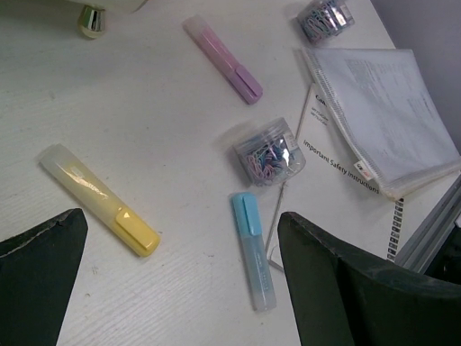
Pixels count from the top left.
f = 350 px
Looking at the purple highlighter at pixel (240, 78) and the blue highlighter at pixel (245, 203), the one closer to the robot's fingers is the blue highlighter.
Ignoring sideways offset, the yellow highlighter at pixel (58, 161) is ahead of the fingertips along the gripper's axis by 106mm.
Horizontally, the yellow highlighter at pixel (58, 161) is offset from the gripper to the left.
